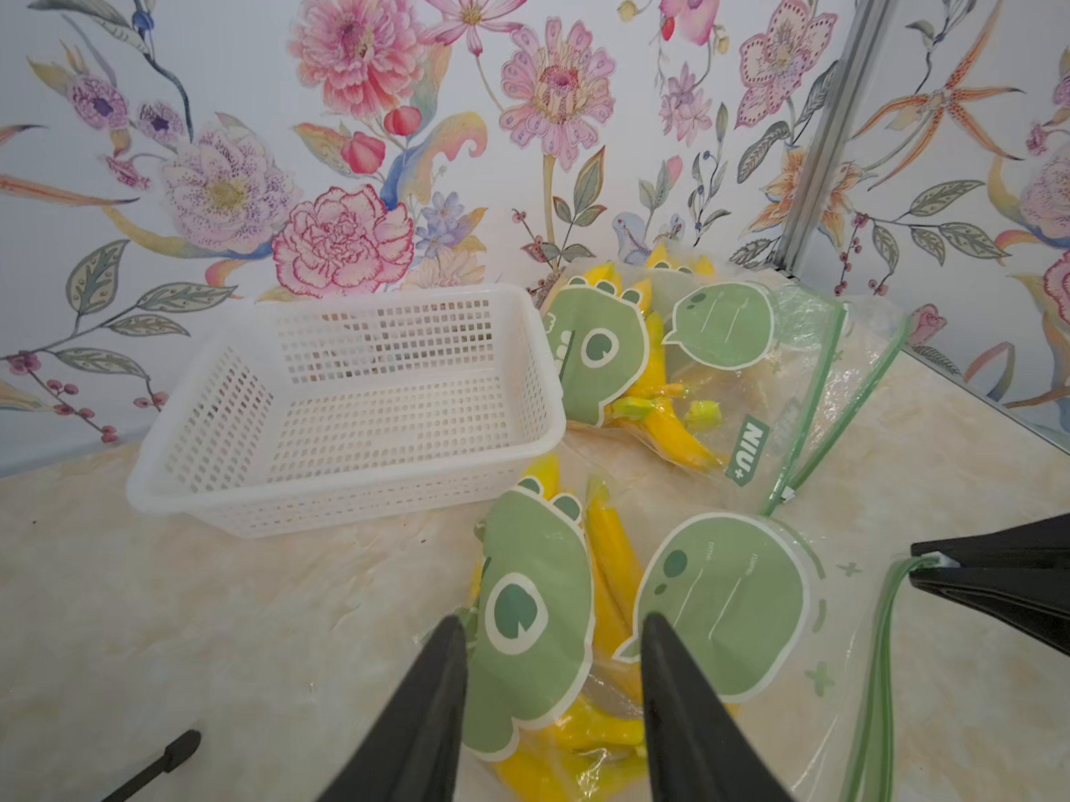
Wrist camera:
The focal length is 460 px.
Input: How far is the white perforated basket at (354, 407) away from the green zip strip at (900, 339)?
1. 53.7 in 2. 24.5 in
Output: 2
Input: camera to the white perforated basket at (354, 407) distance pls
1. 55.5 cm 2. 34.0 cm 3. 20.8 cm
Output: 1
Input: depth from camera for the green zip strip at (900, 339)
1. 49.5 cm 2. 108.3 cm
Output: 1
